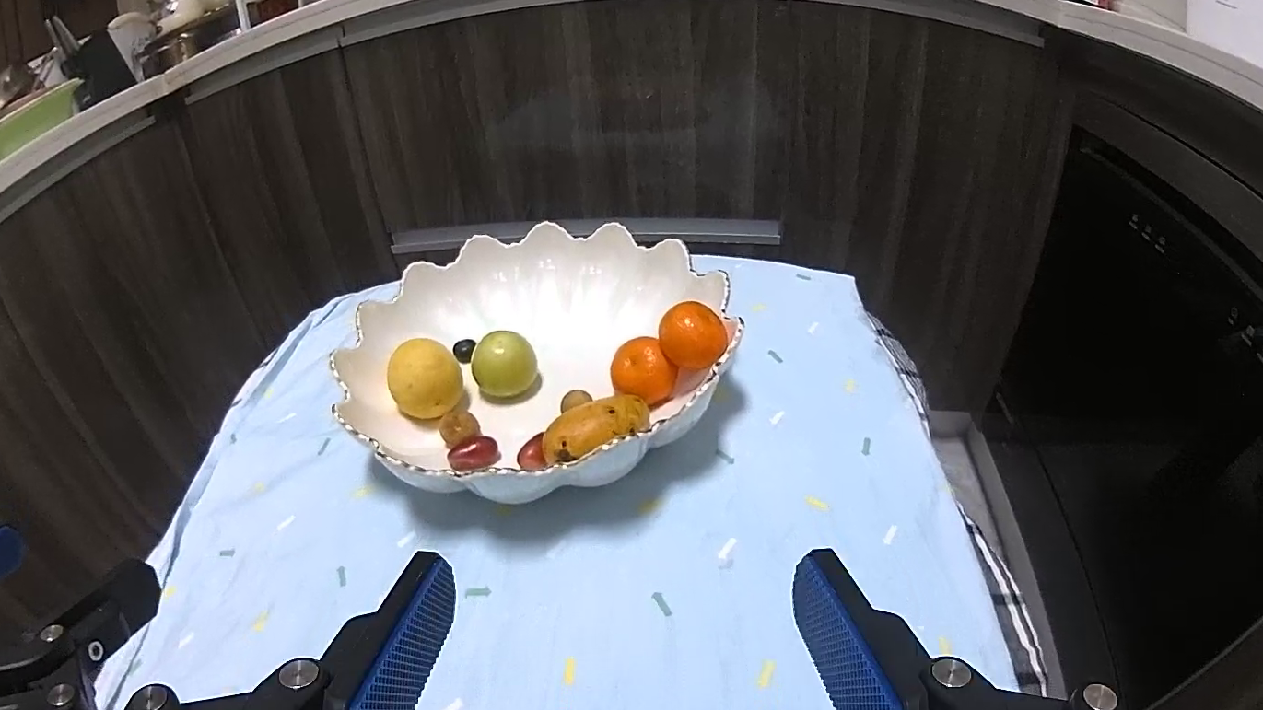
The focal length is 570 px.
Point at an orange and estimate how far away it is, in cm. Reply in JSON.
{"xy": [642, 372], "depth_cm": 37.0}
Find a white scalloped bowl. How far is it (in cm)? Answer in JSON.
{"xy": [591, 293], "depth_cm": 47.0}
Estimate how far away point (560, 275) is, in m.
0.476
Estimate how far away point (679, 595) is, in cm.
29.0
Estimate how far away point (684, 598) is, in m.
0.288
